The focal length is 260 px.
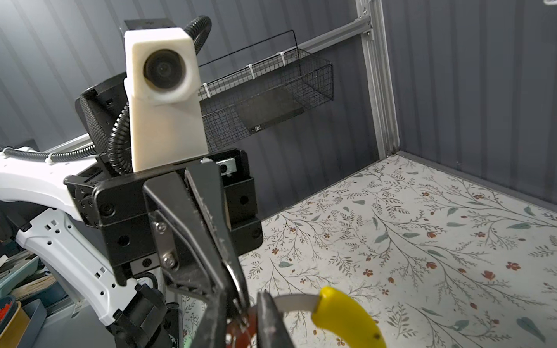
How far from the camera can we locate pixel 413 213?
63.6 centimetres

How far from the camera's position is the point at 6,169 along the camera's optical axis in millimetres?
296

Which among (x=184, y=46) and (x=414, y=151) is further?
(x=414, y=151)

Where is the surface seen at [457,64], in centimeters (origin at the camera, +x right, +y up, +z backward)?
(38.7, 22.8, -62.5)

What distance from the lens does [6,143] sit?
0.515 meters

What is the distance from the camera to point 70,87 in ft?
1.736

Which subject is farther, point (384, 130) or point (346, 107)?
point (384, 130)

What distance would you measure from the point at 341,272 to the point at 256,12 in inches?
23.38

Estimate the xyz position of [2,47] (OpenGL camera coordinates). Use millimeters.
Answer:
(-583, 251, -459)

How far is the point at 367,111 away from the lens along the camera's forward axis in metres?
0.862

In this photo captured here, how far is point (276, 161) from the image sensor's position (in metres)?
0.794

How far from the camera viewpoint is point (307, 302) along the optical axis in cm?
11.6

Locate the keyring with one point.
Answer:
(352, 332)

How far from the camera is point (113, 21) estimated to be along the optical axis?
0.523 m

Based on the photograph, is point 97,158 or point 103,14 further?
point 103,14

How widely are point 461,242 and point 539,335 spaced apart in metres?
0.160

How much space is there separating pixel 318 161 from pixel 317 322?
0.745 metres

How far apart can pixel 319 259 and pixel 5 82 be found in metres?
0.775
